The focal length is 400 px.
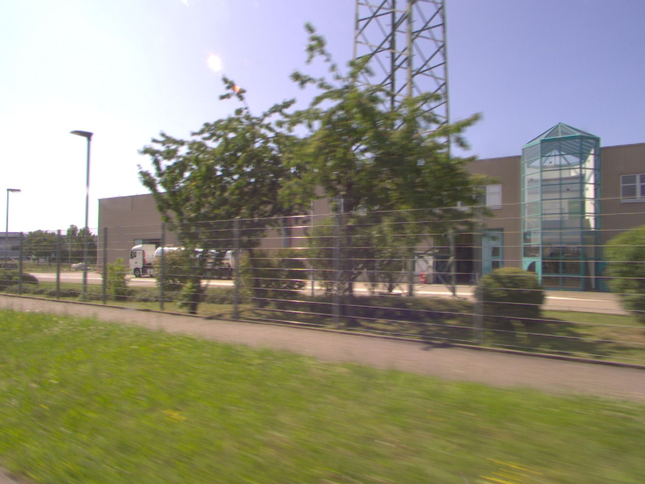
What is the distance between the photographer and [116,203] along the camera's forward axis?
56604 millimetres

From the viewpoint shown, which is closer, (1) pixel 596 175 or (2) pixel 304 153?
(2) pixel 304 153

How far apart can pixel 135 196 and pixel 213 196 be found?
49.5m

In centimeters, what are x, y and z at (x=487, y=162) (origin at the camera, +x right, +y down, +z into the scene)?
(1389, -642, 3333)

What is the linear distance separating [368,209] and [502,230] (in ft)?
92.8

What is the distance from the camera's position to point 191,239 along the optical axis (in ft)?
36.0

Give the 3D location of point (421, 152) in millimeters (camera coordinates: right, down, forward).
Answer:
(1784, -1548, 7139)

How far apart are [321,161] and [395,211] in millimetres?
2664

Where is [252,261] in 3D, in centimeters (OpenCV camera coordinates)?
(-205, 56, 1179)

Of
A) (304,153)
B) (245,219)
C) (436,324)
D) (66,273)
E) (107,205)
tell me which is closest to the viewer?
(304,153)

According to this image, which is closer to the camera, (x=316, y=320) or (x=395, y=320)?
(x=395, y=320)

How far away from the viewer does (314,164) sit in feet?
26.5

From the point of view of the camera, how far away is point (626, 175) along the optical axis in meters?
28.7

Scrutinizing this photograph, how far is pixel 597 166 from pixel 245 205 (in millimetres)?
29907

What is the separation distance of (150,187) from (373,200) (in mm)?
5736

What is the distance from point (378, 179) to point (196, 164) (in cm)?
478

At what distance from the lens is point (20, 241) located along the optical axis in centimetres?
1407

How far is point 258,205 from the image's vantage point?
11034mm

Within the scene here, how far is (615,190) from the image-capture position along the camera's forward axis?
95.0 feet

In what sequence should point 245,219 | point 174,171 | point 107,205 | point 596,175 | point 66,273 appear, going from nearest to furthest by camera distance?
point 245,219 < point 174,171 < point 66,273 < point 596,175 < point 107,205

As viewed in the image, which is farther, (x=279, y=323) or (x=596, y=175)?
(x=596, y=175)

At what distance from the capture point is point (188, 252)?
10.4 metres

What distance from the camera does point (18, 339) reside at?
6.55m
